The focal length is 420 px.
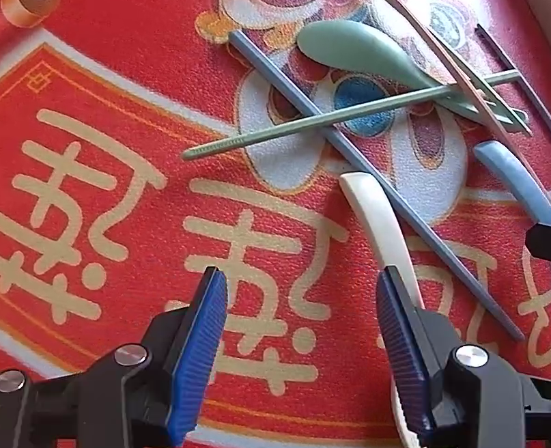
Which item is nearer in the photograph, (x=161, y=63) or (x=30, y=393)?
(x=30, y=393)

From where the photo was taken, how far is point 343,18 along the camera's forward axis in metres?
0.231

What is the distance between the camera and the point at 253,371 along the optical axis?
0.162 meters

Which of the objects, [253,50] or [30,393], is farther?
[253,50]

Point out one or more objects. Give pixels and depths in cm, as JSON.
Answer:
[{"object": "white spoon", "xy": [374, 206], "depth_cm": 17.6}]

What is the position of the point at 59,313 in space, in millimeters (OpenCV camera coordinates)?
(-86, 38, 151)

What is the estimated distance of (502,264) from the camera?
0.201m

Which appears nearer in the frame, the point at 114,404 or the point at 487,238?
the point at 114,404

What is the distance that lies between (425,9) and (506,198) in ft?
0.473

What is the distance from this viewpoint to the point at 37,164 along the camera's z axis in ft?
0.545

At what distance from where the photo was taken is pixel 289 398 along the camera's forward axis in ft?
0.529

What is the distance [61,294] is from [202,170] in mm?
82

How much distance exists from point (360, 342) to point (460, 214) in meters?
0.087

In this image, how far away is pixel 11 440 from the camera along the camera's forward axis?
0.186 feet

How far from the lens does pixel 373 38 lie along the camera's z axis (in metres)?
0.203

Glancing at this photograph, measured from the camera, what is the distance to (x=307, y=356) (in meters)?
0.168

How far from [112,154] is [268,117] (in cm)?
7.6

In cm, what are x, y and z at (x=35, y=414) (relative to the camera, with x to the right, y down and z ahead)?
(-4.8, 4.0, 6.9)
